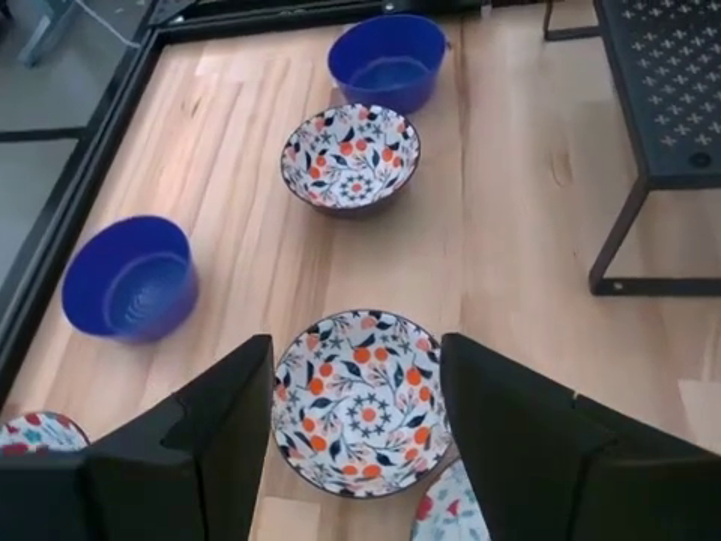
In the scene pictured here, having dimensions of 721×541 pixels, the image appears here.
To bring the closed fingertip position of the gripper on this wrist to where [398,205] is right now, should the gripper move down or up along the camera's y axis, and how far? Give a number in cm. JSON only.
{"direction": "up", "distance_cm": 7.9}

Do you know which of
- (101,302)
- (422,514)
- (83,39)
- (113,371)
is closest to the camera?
(422,514)

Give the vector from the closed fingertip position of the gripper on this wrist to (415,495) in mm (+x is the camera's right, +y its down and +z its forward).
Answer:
(36, 129, 215)

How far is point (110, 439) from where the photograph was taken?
0.197ft

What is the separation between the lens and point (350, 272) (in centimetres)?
41.9

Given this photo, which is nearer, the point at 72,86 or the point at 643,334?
the point at 643,334

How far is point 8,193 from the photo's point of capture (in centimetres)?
183.7

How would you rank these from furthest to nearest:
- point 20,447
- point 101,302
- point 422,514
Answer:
point 101,302, point 20,447, point 422,514

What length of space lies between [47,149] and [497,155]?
6.938ft

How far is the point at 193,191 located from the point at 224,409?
463 mm

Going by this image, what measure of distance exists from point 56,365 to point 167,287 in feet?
0.389

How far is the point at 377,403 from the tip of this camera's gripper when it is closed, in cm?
25.1

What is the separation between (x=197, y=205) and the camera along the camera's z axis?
48.4cm

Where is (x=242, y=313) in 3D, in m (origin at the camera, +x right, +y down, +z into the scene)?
(-0.102, 0.037, 0.412)

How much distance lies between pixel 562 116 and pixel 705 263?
181mm

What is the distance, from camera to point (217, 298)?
0.423 m

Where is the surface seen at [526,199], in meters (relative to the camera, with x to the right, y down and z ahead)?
(0.141, -0.061, 0.433)

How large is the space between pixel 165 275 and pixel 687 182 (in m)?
0.398

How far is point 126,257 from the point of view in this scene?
443mm

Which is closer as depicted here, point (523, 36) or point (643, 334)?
point (643, 334)

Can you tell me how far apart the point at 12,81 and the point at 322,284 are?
8.735 ft

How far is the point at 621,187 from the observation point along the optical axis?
0.427m

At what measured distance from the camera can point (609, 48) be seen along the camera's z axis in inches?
12.71

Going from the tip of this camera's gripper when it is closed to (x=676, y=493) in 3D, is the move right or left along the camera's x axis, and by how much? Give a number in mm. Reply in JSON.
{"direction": "right", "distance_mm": 30}

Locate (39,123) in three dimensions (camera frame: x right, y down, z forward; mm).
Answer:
(-1433, -656, 2042)

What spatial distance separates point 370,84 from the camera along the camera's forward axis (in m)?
0.536
